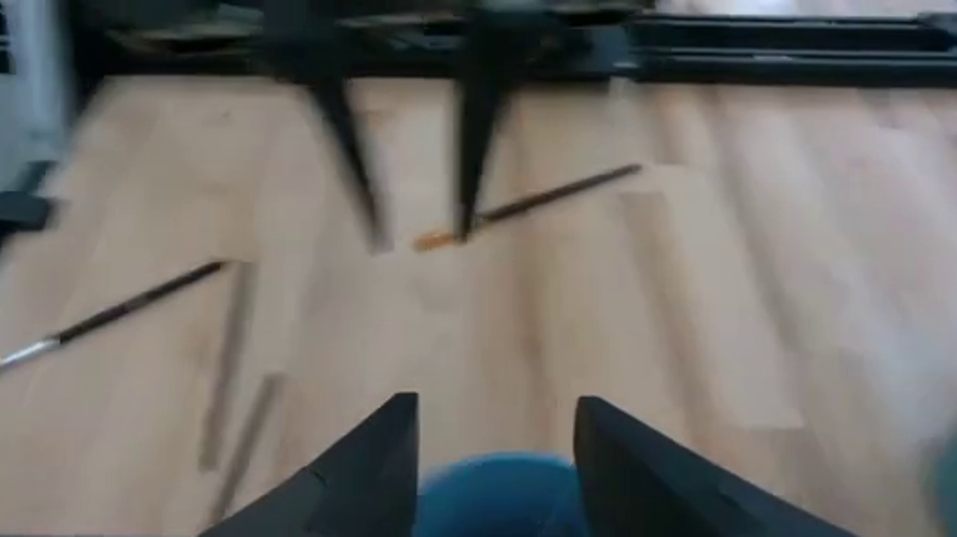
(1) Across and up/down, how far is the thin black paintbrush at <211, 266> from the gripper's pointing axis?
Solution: Left 6.1 inches and down 1.3 inches
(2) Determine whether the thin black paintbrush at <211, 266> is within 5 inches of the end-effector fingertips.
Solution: No
